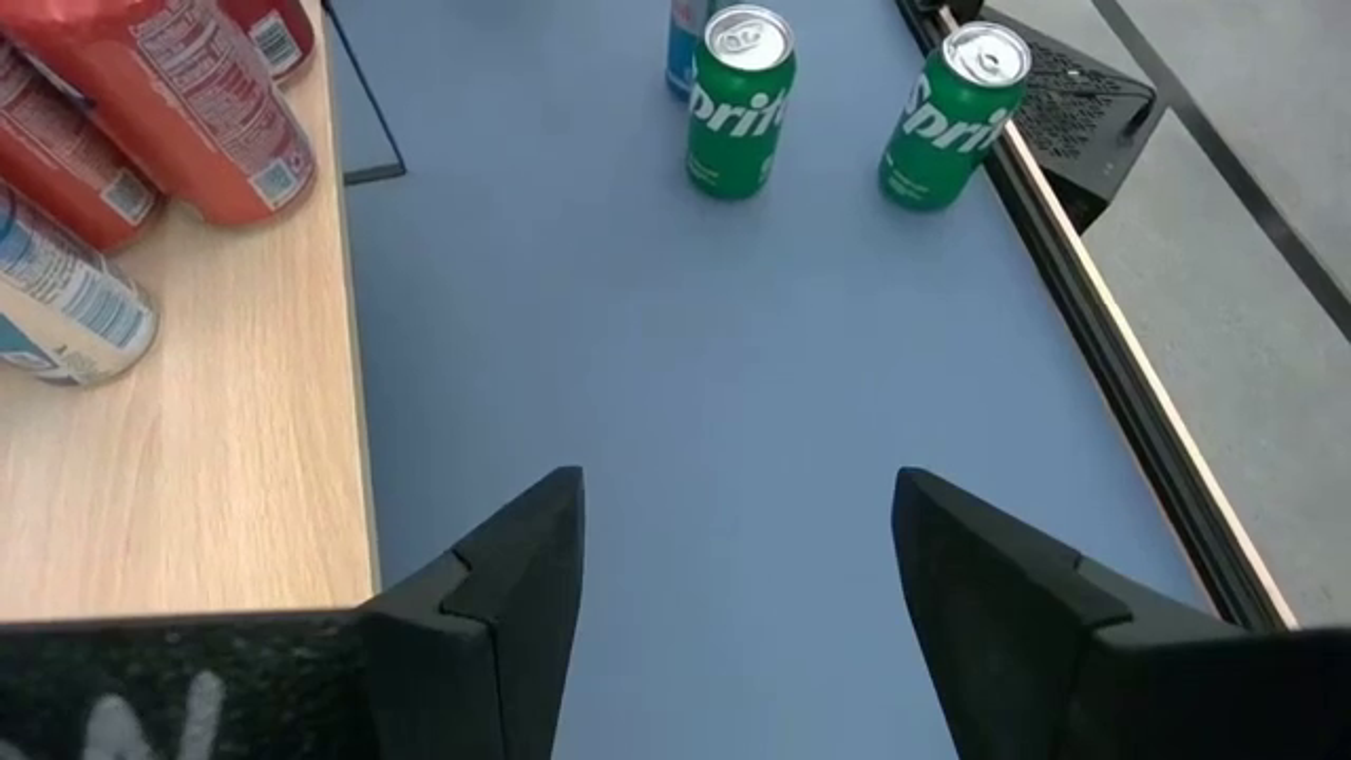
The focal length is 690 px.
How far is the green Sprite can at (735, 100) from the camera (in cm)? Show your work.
Real size: about 5.9 cm
Endpoints: (691, 96), (783, 106)
Size in the image = sqrt((783 - 691)^2 + (106 - 96)^2) = 93 px
Distance from the camera = focal length * real size / size in the image = 690 * 5.9 / 93 = 43.8 cm
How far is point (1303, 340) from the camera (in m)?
1.416
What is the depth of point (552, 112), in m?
0.542
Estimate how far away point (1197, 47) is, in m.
1.824
